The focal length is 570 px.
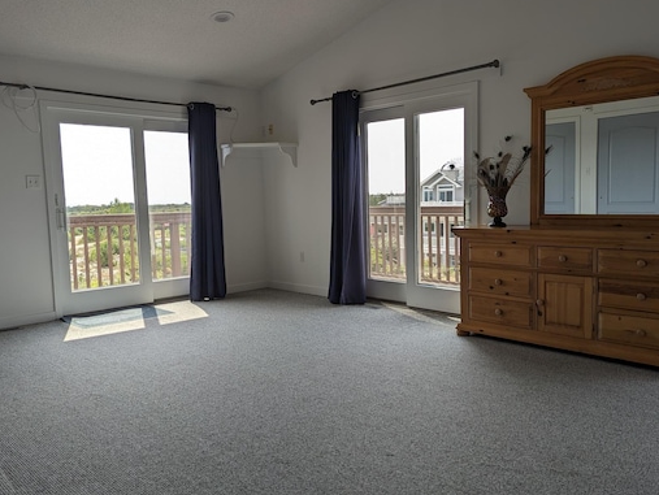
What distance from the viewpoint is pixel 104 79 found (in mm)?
5415

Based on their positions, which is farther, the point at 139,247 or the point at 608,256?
the point at 139,247

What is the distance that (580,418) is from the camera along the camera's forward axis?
103 inches

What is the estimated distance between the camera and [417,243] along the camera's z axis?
5.19 meters

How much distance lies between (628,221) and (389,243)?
2348mm

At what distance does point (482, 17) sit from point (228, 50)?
7.79ft

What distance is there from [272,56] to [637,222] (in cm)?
378

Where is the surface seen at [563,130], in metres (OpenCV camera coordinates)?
(1.66, -0.83, 3.99)

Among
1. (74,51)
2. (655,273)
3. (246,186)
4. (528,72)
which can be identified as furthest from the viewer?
(246,186)

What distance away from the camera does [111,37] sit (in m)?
4.81

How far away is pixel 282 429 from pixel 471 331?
1.97 metres

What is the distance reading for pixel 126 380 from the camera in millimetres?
3418

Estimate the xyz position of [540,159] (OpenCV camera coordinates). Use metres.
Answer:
(1.54, -0.65, 4.13)

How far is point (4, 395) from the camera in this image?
3.22 meters

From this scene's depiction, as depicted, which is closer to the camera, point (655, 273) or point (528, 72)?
point (655, 273)

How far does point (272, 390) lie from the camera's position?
3.16 m

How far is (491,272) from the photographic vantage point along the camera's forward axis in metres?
3.96

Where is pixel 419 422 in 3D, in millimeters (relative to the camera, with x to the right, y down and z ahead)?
(422, 825, 2633)

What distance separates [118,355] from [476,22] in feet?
12.0

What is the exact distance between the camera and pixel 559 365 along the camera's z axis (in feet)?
11.2

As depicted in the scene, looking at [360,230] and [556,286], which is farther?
[360,230]

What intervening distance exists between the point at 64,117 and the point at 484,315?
13.3 feet

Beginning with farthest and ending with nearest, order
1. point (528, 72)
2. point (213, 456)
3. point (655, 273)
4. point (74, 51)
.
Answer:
point (74, 51), point (528, 72), point (655, 273), point (213, 456)
